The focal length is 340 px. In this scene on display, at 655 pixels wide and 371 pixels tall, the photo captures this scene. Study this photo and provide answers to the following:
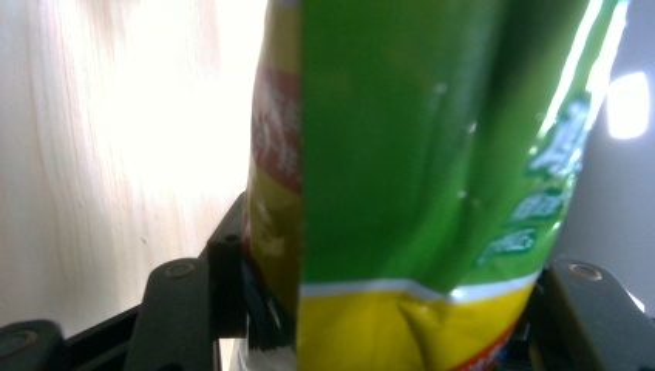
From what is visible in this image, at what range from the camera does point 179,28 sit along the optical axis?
7.91 inches

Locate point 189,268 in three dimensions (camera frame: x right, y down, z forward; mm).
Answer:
(-30, 18, 73)

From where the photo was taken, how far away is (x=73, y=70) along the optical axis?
14.2 centimetres

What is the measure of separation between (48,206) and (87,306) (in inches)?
1.79

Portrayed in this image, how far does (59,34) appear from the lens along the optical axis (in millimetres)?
138

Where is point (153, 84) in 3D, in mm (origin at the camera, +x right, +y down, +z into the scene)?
(-93, -55, 180)

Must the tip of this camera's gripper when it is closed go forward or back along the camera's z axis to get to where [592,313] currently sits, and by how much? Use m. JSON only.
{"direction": "back", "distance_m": 0.053}

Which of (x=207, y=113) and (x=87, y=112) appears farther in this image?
(x=207, y=113)

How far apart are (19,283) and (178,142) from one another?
9.9 cm

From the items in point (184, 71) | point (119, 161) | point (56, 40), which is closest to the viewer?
point (56, 40)

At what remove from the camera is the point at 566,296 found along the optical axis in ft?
0.208

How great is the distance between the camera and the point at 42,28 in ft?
0.433

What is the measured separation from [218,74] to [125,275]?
0.467 ft

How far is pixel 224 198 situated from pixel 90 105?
0.101m

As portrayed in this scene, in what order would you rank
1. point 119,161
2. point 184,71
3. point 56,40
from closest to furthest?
point 56,40 → point 119,161 → point 184,71

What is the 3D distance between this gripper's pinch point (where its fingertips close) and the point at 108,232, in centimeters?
11.7

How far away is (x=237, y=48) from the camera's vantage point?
0.256 metres

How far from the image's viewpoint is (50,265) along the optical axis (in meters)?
0.130

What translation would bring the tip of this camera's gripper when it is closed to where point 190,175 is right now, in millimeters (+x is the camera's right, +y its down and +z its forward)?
(-91, -13, 90)

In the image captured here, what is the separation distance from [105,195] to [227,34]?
0.497 ft

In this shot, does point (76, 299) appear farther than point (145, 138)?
No

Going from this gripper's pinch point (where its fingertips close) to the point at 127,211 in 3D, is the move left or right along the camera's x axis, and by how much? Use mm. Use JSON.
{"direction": "left", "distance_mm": 106}

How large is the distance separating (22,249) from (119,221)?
3.9 centimetres

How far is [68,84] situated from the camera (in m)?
0.140

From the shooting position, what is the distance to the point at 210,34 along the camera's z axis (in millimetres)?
227

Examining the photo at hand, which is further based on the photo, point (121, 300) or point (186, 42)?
point (186, 42)

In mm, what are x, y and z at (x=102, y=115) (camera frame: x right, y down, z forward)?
(-103, -32, 153)
